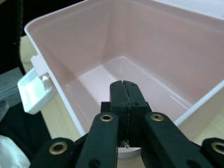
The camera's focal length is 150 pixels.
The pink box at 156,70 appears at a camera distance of 10.2 in.
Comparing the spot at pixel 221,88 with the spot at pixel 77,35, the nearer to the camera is the spot at pixel 221,88.
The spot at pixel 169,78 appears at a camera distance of 9.6 in.
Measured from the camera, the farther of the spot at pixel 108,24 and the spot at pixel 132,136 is the spot at pixel 108,24.
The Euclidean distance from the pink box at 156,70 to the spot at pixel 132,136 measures 7.8 in.
